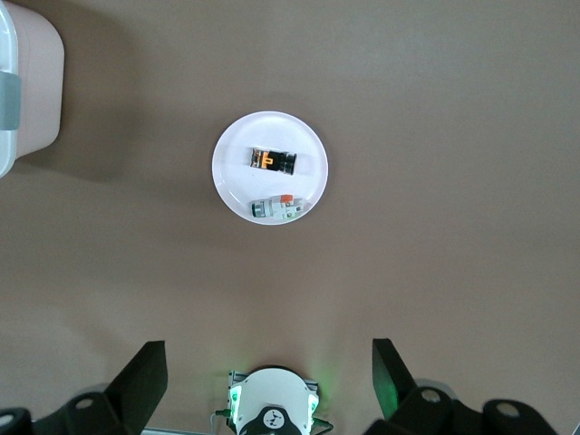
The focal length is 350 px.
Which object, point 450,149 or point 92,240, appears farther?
point 92,240

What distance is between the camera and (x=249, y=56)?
1.691 feet

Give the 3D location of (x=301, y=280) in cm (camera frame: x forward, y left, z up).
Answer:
(64.9, -1.7, -11.4)

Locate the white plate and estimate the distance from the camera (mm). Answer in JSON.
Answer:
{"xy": [240, 186], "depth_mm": 580}

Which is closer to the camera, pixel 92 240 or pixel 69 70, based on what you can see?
pixel 69 70

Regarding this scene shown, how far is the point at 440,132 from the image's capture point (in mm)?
550

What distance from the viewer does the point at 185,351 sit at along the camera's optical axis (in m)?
0.714

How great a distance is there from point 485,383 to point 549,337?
0.159 metres

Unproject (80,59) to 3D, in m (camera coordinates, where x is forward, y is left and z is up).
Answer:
(0.519, 0.317, 0.239)

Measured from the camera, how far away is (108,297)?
0.670m

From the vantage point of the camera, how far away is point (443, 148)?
559mm

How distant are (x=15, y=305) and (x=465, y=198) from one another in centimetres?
86.2

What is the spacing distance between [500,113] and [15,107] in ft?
2.163

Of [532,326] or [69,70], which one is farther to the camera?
[532,326]

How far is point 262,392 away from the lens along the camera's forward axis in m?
0.678

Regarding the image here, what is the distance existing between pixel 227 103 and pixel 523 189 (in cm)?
50.4

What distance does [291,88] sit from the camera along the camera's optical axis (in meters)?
0.531

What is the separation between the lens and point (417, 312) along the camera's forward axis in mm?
671
